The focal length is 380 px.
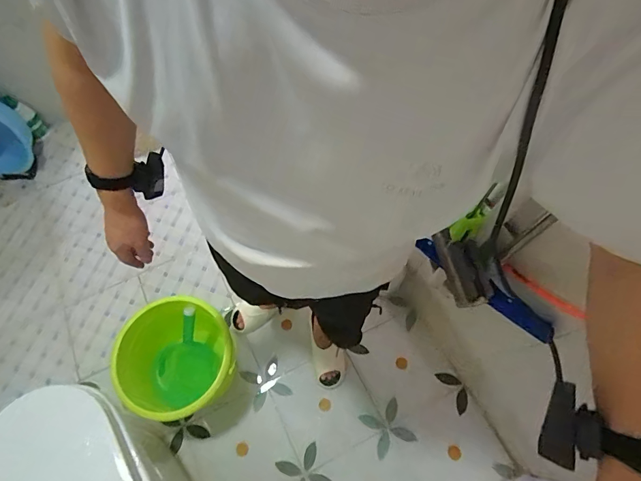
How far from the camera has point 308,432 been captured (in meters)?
1.232

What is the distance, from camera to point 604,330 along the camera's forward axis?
37.0 cm

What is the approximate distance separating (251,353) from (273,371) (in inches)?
3.98

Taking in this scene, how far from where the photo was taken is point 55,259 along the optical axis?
4.808 ft

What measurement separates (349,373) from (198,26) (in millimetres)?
1260

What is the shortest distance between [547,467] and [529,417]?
131 millimetres

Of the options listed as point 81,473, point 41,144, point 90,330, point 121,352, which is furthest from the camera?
point 41,144

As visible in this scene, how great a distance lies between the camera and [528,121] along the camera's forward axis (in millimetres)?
223

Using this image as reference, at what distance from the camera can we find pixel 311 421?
1.246 m

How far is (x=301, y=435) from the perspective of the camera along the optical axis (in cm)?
122.8

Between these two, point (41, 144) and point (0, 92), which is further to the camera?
point (41, 144)

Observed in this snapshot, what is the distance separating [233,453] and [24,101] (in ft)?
5.297

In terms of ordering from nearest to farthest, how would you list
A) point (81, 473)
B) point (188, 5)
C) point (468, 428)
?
point (188, 5), point (81, 473), point (468, 428)

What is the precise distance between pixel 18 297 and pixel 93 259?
0.939 ft

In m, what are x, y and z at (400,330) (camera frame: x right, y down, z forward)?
(0.279, 0.319, 1.361)

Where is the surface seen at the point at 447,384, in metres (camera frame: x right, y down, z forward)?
(0.418, 0.482, 1.297)

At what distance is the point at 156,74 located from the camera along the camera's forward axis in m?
0.235

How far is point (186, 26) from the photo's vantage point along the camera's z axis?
20.2 cm

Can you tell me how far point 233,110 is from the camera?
23.5 cm

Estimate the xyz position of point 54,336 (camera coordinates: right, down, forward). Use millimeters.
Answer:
(-976, 352, 1324)

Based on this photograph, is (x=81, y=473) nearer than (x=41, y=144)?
Yes

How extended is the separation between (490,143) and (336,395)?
119.7cm

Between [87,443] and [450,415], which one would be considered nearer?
[87,443]
